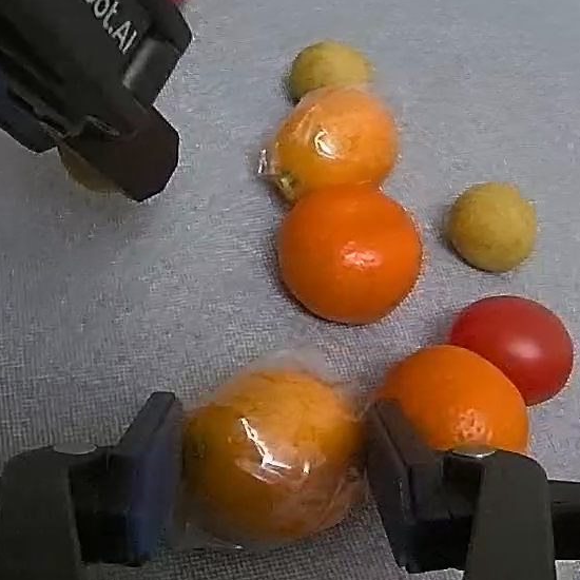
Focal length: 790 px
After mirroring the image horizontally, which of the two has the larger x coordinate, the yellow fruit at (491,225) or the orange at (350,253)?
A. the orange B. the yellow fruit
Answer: A.
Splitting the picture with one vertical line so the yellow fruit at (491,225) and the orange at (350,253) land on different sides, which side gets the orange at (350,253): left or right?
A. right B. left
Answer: B.
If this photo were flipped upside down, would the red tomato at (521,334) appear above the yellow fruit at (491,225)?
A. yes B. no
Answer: A.
